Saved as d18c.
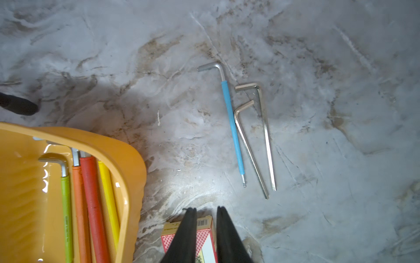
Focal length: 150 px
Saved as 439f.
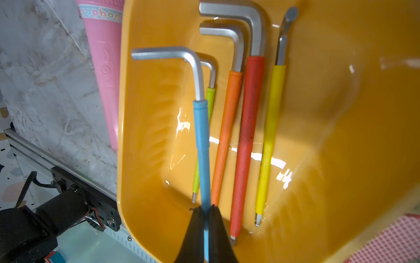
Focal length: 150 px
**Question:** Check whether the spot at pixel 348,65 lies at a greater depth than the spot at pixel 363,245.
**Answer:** yes

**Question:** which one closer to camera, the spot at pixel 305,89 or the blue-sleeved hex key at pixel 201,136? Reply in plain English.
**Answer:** The blue-sleeved hex key at pixel 201,136 is the nearer one.

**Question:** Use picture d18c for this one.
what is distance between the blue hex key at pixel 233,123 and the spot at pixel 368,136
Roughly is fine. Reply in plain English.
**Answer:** That's roughly 6 inches.

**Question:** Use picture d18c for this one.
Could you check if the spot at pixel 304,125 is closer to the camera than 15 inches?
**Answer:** yes

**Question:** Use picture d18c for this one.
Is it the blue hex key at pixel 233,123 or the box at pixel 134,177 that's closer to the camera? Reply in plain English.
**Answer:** Looks like the box.

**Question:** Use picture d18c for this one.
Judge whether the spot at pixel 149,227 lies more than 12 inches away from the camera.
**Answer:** no

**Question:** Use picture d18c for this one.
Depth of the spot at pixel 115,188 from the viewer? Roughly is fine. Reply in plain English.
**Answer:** Maybe 8 inches.

